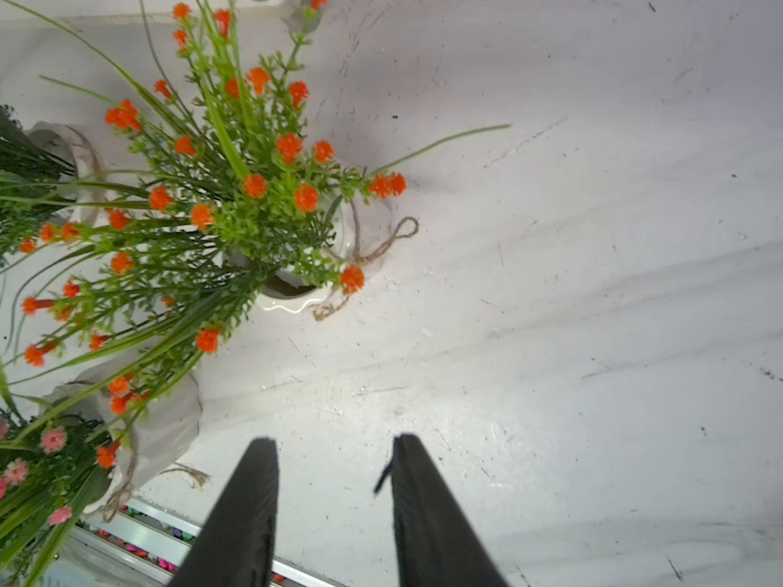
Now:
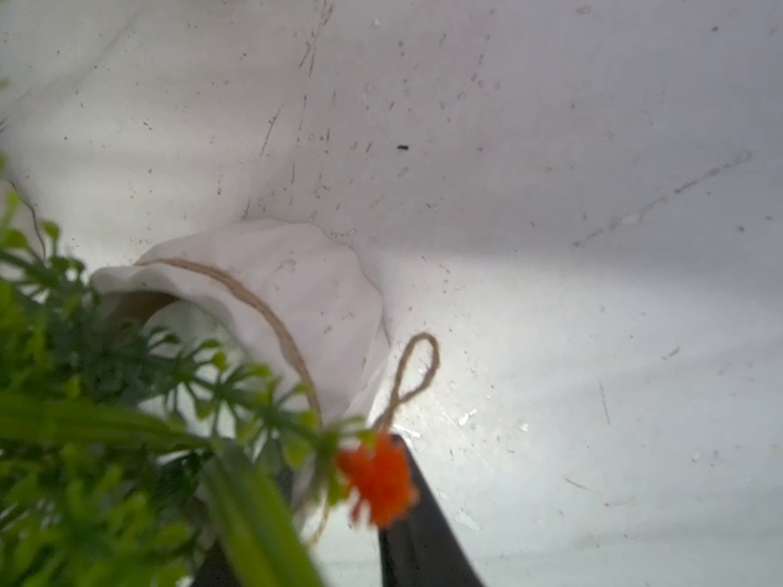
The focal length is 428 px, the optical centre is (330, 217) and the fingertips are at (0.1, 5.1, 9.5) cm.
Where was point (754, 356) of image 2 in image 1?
[573, 222]
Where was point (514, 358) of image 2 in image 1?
[453, 232]
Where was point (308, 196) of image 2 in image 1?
[341, 145]
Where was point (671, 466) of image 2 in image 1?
[534, 286]
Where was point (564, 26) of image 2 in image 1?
[478, 53]
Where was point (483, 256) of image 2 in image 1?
[436, 175]
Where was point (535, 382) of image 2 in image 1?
[464, 245]
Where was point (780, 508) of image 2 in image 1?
[588, 303]
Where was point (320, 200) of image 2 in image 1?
[348, 147]
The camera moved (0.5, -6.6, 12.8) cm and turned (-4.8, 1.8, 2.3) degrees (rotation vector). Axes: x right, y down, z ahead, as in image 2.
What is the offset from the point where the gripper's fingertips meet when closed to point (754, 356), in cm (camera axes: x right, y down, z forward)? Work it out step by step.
In image 1: (573, 222)
Lens distortion: small
Without the rotation = (573, 222) rotated by (4.8, -1.8, -2.3) degrees = (556, 177)
Shift in x = 556 - 754 = -198 px
Pixels from centre = 556 - 330 = 226 px
Depth = (focal length · move right - pixels from centre · move ahead) / shift = (428 · 0.5 - 226 · 12.8) / (-198) = (214 - 2892.8) / (-198) = -2678.8 / (-198) = 13.5 cm
Right of the camera ≈ 13.4 cm
Down from the camera ≈ 4.1 cm
Offset = (right, down, depth) - fingertips = (13.4, 4.1, 13.5) - (0.1, 5.1, 9.5) = (13.3, -1.0, 4.0) cm
Is that point where the fingertips would close? no
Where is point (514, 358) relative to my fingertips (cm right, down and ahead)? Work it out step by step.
In image 1: (453, 232)
Lens distortion: small
Without the rotation = (453, 232) rotated by (4.8, -1.8, -2.3) degrees = (438, 192)
Shift in y = 192 - 358 = -166 px
Pixels from centre = 192 - 217 = -25 px
Depth = (focal length · move down - pixels from centre · move ahead) / shift = (428 · (-6.6) - (-25) · 12.8) / (-166) = (-2824.8 - (-320)) / (-166) = -2504.8 / (-166) = 15.1 cm
Right of the camera ≈ 6.5 cm
Down from the camera ≈ 4.7 cm
Offset = (right, down, depth) - fingertips = (6.5, 4.7, 15.1) - (0.1, 5.1, 9.5) = (6.4, -0.4, 5.6) cm
Is that point where the fingertips would close? no
